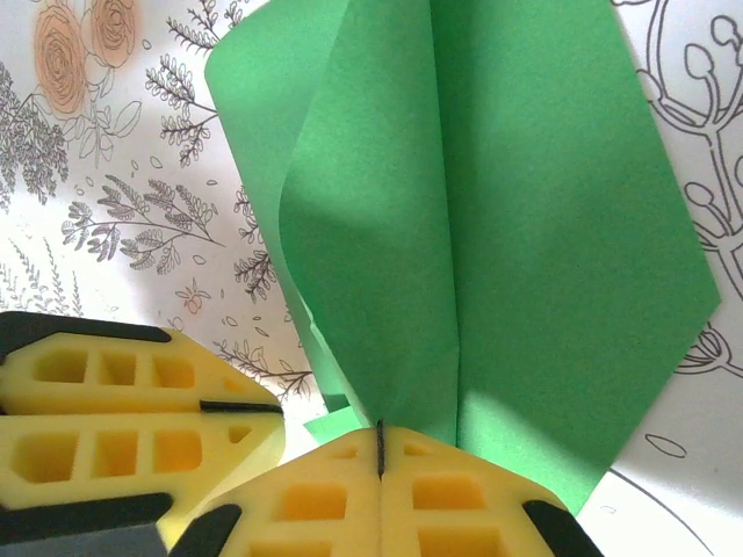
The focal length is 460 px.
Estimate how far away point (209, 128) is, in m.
0.136
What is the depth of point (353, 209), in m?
0.085
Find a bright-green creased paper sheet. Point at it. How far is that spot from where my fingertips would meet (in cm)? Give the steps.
Where the fingertips would meet: at (380, 450), depth: about 9.3 cm
Bright-green creased paper sheet: at (496, 283), depth: about 9.6 cm
Forward = object depth - fingertip depth = 9.6 - 9.3 = 0.3 cm
Right of the fingertips: about 2.4 cm
Down from the fingertips: about -3.4 cm
Straight-line distance = sqrt(forward^2 + right^2 + down^2) = sqrt(0.3^2 + 2.4^2 + (-3.4)^2) = 4.2 cm
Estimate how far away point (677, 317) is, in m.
0.080
